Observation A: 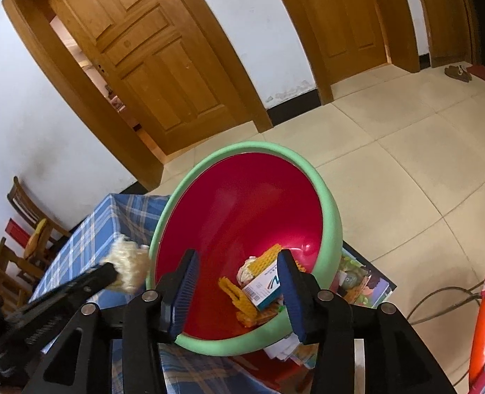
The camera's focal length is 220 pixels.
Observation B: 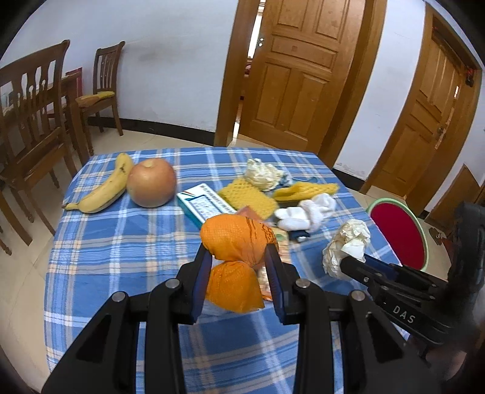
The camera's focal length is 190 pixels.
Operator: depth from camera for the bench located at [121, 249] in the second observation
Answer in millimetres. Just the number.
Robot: 190
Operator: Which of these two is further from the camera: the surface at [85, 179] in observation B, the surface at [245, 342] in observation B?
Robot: surface at [85, 179] in observation B
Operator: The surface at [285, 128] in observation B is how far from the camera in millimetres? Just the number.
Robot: 1552
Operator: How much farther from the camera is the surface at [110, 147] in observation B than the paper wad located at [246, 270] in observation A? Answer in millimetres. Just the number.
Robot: 912
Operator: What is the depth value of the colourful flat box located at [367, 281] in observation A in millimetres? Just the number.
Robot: 332
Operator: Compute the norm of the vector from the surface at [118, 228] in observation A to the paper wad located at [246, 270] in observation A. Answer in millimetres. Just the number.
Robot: 248
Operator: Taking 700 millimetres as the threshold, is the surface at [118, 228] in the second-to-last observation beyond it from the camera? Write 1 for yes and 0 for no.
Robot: 0
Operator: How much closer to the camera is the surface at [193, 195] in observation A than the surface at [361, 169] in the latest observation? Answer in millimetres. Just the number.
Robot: 1005
